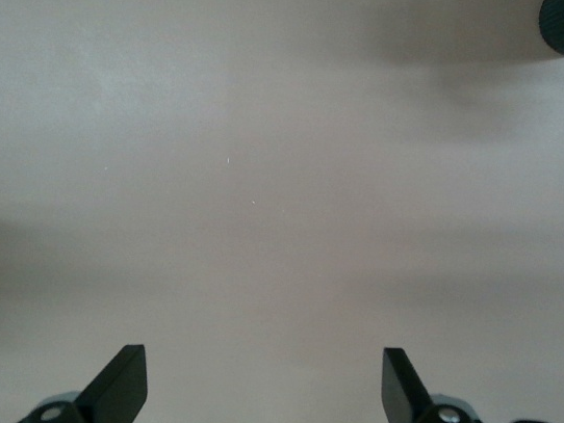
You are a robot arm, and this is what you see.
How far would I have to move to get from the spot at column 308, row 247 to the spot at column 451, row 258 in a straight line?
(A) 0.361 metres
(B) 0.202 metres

(B)

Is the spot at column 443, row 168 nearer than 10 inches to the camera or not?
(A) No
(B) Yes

(A)

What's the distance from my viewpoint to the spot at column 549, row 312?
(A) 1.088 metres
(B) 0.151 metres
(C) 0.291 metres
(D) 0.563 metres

(D)

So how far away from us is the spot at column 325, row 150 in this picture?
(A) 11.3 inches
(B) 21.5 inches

(B)

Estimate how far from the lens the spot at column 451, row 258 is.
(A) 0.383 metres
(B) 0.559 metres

(B)

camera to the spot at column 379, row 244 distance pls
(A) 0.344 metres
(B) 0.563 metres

(B)

